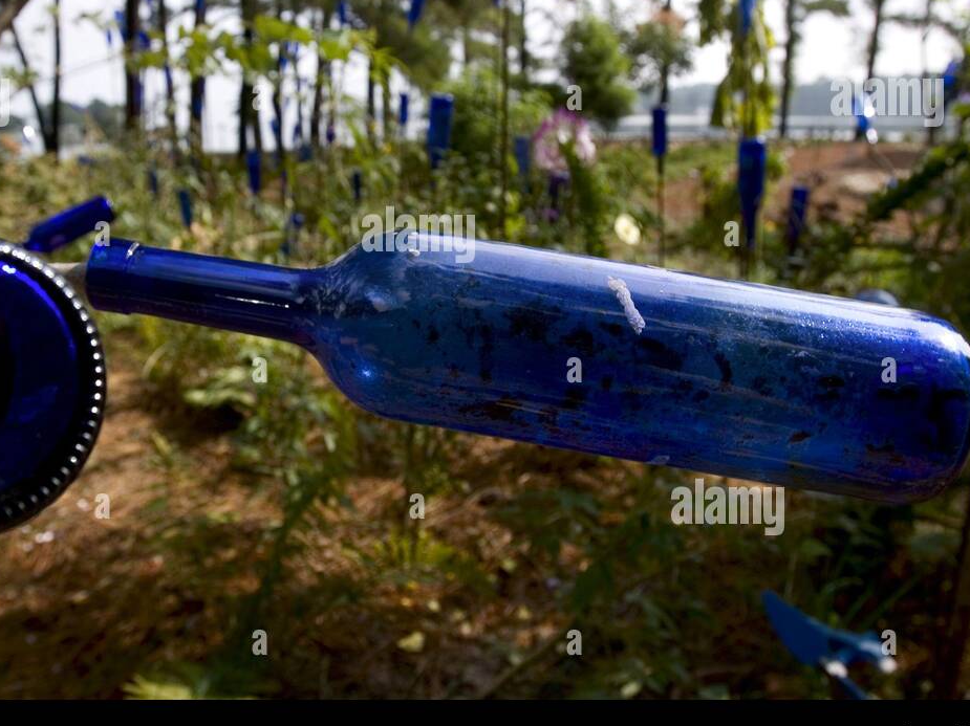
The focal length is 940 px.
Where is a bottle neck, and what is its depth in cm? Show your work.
Position in the image: (199, 290)
Endpoints: (85, 271), (303, 309)
Span in pixels = sqrt((303 - 85)^2 + (309 - 271)^2) = 221 px
Actual span: about 7.3 cm
Depth = focal length * actual span / span in pixels = 940 * 7.3 / 221 = 31.0 cm
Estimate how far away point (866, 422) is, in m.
0.277
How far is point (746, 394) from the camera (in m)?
0.283
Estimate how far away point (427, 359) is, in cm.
29.7
